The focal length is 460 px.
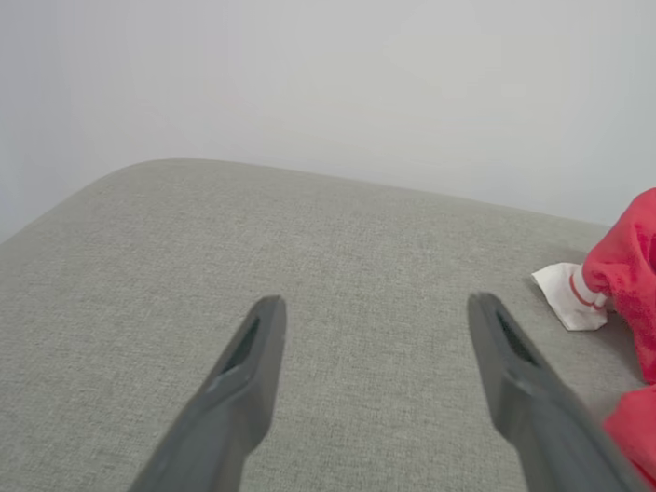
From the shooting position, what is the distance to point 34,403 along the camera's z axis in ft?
0.75

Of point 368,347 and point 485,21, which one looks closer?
point 368,347

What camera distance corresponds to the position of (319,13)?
530 mm

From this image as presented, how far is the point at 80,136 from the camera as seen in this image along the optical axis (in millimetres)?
707

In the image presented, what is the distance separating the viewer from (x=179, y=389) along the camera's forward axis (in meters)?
0.24

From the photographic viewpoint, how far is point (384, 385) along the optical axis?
0.23 m

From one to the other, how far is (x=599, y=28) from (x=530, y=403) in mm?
542

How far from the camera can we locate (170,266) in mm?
314

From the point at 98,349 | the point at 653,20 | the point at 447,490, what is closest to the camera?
the point at 447,490

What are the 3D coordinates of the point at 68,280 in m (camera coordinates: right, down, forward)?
(-0.162, 0.021, 0.304)

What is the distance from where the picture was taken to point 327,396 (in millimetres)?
228

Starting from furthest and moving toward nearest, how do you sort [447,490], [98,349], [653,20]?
[653,20] > [98,349] > [447,490]

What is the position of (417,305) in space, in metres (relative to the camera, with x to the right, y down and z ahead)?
(0.057, 0.037, 0.284)

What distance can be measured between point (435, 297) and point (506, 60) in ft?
1.17

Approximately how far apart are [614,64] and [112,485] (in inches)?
23.25

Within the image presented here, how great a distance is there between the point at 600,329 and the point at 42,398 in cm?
31.4

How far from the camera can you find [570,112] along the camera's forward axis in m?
0.52

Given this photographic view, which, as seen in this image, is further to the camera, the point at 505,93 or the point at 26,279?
the point at 505,93

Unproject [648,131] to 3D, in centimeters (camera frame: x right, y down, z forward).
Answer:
(39.5, -14.2, 51.5)

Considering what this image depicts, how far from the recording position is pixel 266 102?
606 millimetres

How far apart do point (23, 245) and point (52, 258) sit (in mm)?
33

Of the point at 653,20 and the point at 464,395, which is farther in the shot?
the point at 653,20
